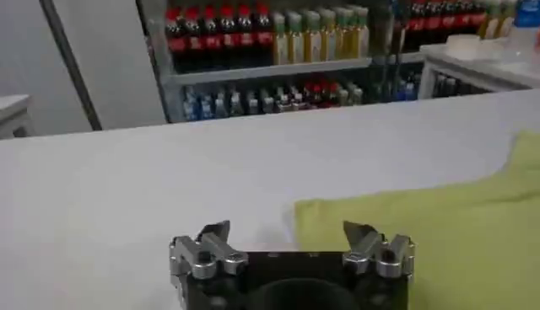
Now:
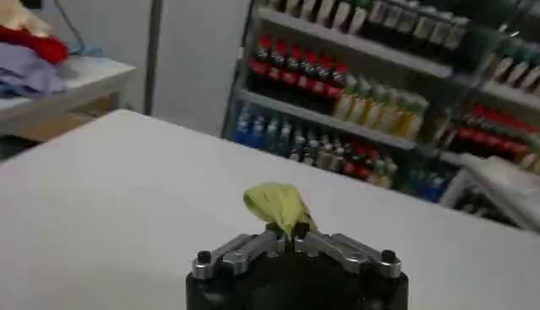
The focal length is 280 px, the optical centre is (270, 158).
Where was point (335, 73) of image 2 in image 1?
[259, 18]
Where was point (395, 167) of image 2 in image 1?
[360, 90]
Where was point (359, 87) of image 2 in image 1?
[290, 21]
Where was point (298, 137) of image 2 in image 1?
[251, 101]
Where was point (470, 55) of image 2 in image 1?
out of view
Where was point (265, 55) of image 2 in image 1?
[178, 29]
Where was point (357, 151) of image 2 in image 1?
[315, 89]
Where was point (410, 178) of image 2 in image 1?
[379, 94]
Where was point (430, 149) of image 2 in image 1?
[387, 57]
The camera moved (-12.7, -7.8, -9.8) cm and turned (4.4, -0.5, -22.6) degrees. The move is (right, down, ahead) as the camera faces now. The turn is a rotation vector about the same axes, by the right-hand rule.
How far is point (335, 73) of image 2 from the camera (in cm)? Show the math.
Same point in image 1: (259, 18)
Lens distortion: small
With the camera's turn undone = (259, 18) rotated by (-4.4, 0.5, 22.6) degrees = (310, 50)
Parallax in x = 310 − 335 = -25 px
Pixels from centre = 310 − 270 = 40 px
Depth = (focal length × move right − pixels from centre × move ahead) ÷ parallax = (280 × (-12.7) − 40 × (-9.8)) ÷ (-25) = (-3556 − (-392)) ÷ (-25) = -3164 ÷ (-25) = 126.6 cm
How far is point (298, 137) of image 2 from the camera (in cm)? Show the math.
Same point in image 1: (251, 101)
Lens distortion: small
With the camera's turn undone = (251, 101) rotated by (-4.4, 0.5, 22.6) degrees = (273, 120)
Parallax in x = 273 − 298 = -25 px
Pixels from centre = 273 − 270 = 3 px
Depth = (focal length × move right − pixels from centre × move ahead) ÷ parallax = (280 × (-12.7) − 3 × (-9.8)) ÷ (-25) = (-3556 − (-29.4)) ÷ (-25) = -3526.6 ÷ (-25) = 141.1 cm
